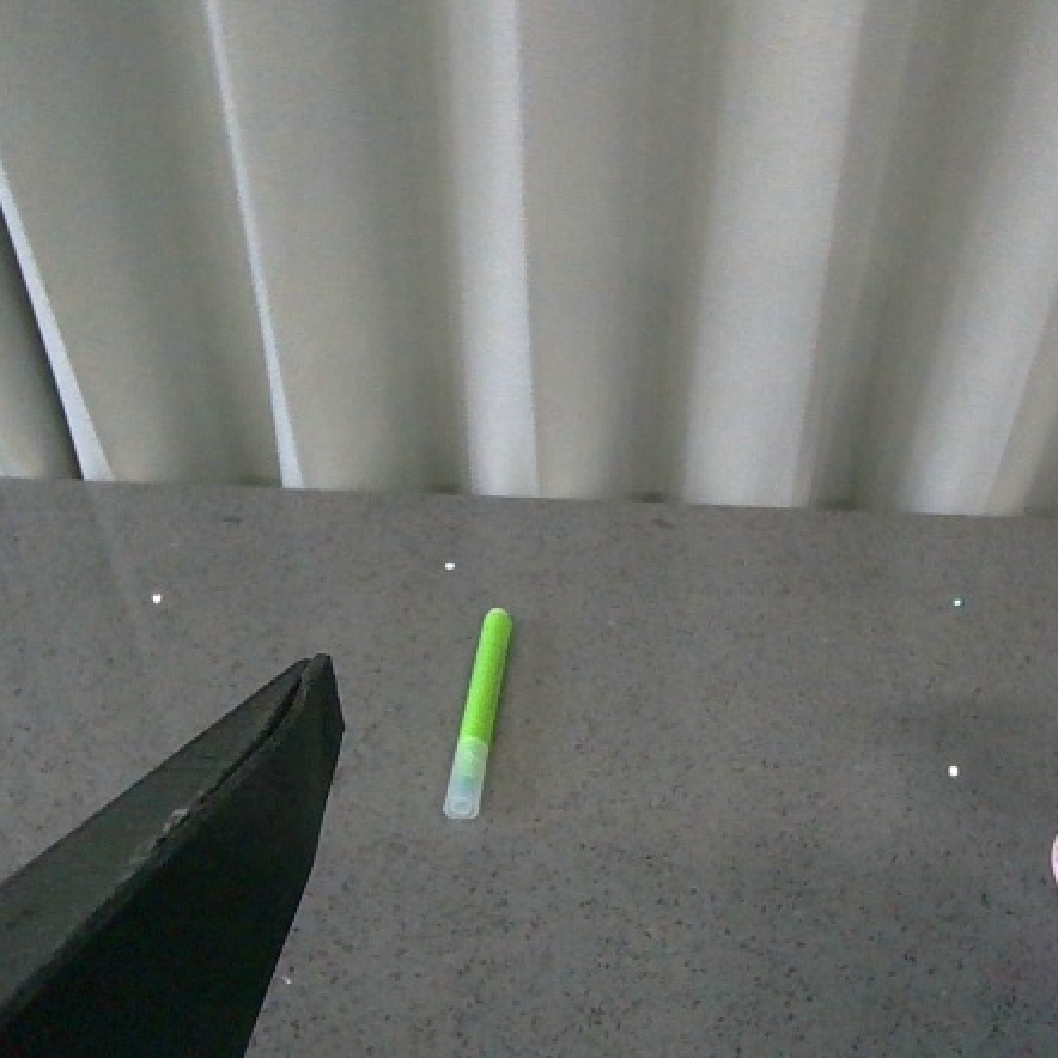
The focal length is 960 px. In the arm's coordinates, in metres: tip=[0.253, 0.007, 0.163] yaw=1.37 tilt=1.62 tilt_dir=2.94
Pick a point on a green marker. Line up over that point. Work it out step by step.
Green marker: at (479, 707)
Going straight down, the gripper lands: below the image
Error right in the image ~ -0.072 m
Error up in the image ~ 0.289 m
Image right, in the arm's axes = (cos(yaw), sin(yaw)) = (cos(1.37), sin(1.37)) = (0.199, 0.980)
Image up, in the arm's axes = (-sin(yaw), cos(yaw)) = (-0.980, 0.199)
Move = error right * image right + error up * image up = -0.072 * (0.199, 0.980) + 0.289 * (-0.980, 0.199) = (-0.298, -0.013) m
Goal = tip + move = (0.253, 0.007) + (-0.298, -0.013) = (-0.045, -0.006) m
Distance to move = sqrt((-0.298)**2 + (-0.013)**2) = 0.298 m
Lined up to begin with (within 0.02 m)? 0.298 >= 0.02, so no
